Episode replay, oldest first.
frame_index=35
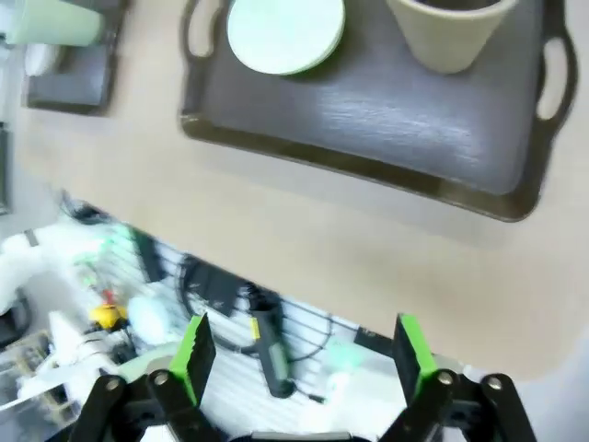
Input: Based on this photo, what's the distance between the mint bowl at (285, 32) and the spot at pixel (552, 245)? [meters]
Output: Taking depth into account, the mint bowl at (285, 32) and the spot at pixel (552, 245) are 0.323 m apart.
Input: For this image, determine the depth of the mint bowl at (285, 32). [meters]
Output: Relative to the camera, the mint bowl at (285, 32) sits at a depth of 0.268 m.
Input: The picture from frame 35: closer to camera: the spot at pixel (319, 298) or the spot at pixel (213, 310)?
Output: Checking the spot at pixel (319, 298) against the spot at pixel (213, 310), the one with less depth is the spot at pixel (319, 298).
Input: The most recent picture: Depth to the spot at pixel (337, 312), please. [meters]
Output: Looking through the camera, the spot at pixel (337, 312) is about 0.367 m away.
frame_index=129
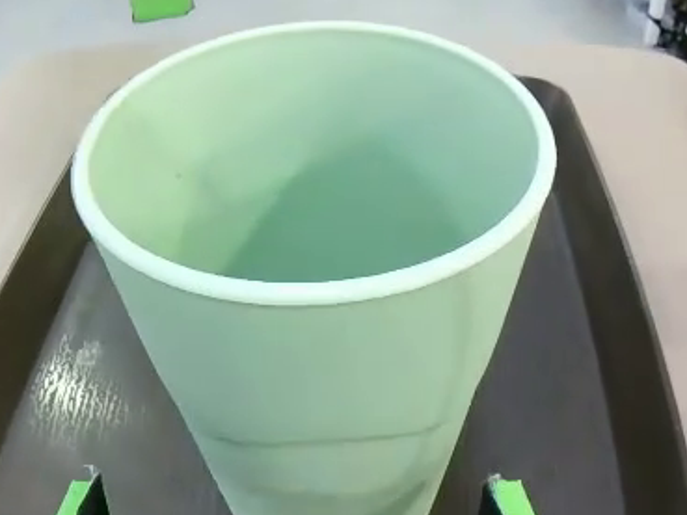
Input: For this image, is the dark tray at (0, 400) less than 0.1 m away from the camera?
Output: no
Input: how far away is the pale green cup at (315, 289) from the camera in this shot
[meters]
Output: The image puts the pale green cup at (315, 289) at a depth of 0.096 m.
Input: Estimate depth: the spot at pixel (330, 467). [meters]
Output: In camera coordinates, the spot at pixel (330, 467) has a depth of 0.133 m.
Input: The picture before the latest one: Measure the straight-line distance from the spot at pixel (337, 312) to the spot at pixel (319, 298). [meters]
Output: Taking depth into account, the spot at pixel (337, 312) and the spot at pixel (319, 298) are 0.025 m apart.
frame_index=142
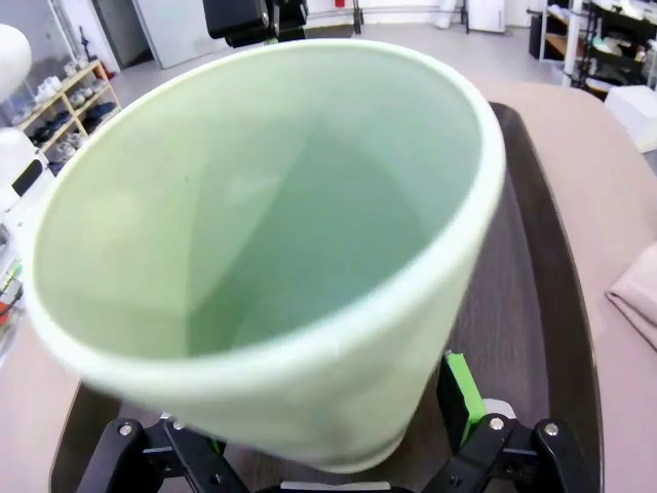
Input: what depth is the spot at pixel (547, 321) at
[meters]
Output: From the lens, the spot at pixel (547, 321) is about 0.183 m away.
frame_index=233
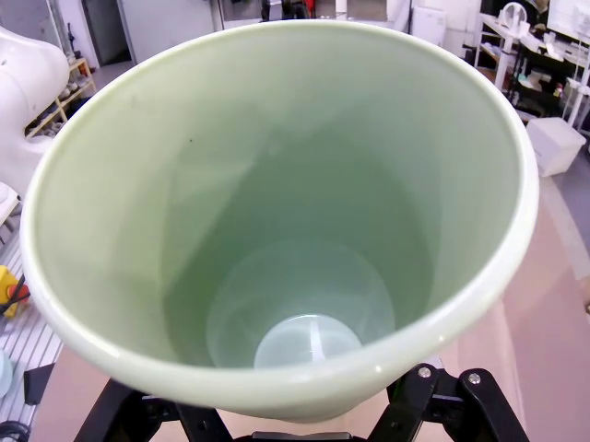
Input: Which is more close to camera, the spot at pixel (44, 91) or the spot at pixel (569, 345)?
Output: Of the spot at pixel (44, 91) and the spot at pixel (569, 345), the lower depth value goes to the spot at pixel (569, 345).
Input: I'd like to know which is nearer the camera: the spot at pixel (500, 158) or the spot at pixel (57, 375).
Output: Between the spot at pixel (500, 158) and the spot at pixel (57, 375), the one more in the foreground is the spot at pixel (500, 158).
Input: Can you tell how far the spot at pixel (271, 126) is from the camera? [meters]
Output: Relative to the camera, the spot at pixel (271, 126) sits at a depth of 0.127 m.
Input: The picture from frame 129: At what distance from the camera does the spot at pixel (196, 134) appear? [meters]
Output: Seen from the camera, the spot at pixel (196, 134) lies at a depth of 0.140 m.
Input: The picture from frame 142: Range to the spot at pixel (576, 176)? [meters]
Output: Seen from the camera, the spot at pixel (576, 176) lies at a depth of 0.257 m.
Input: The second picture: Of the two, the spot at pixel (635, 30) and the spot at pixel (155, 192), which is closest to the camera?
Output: Of the spot at pixel (635, 30) and the spot at pixel (155, 192), nearest the camera position is the spot at pixel (155, 192).
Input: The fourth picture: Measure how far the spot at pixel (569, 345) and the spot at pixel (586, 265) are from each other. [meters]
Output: A string stretched from the spot at pixel (569, 345) to the spot at pixel (586, 265) would measure 1.584 m.
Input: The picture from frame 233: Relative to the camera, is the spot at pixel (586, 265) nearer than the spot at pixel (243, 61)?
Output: no
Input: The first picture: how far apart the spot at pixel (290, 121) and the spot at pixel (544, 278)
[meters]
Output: Going straight from the spot at pixel (290, 121) to the spot at pixel (544, 278) covers 0.307 m.
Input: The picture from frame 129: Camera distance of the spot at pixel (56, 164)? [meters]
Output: From where the picture was taken, the spot at pixel (56, 164) is about 0.396 m away.
